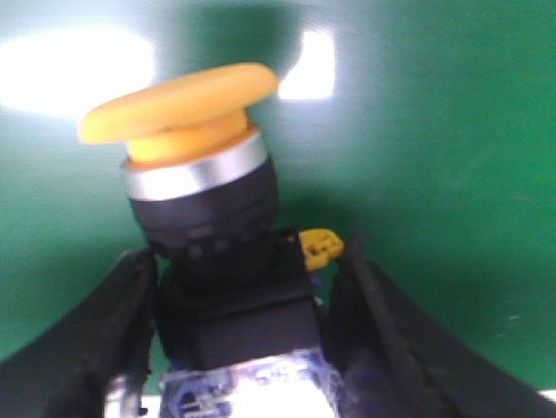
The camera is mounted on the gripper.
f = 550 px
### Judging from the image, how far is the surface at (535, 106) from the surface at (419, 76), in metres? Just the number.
0.033

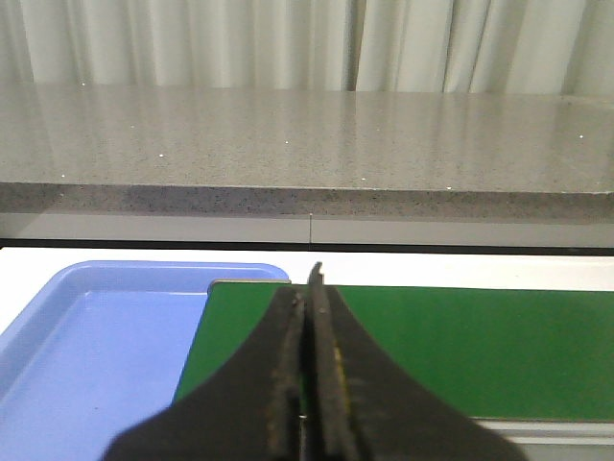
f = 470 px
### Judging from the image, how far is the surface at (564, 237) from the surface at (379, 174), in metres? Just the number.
0.263

